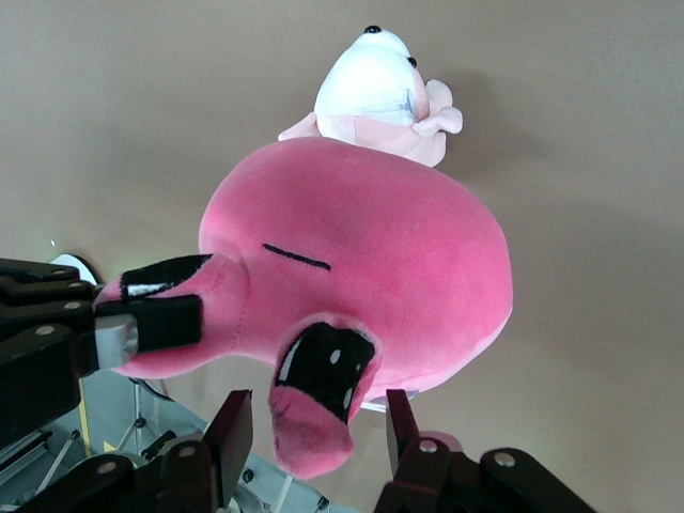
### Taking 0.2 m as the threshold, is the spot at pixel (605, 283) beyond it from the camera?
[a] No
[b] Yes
[b] Yes

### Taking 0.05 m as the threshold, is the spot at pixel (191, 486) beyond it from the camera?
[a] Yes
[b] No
[a] Yes

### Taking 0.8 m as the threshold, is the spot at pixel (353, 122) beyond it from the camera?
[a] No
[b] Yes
[a] No

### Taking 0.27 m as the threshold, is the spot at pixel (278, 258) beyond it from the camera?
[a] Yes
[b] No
[b] No

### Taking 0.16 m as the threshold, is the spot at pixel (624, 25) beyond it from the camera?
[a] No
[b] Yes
[b] Yes

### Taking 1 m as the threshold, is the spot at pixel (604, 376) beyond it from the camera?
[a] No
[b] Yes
[a] No

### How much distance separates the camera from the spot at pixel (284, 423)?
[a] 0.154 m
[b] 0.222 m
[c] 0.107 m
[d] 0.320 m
[a] 0.154 m

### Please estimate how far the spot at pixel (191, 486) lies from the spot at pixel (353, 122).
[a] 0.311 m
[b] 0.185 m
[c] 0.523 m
[a] 0.311 m

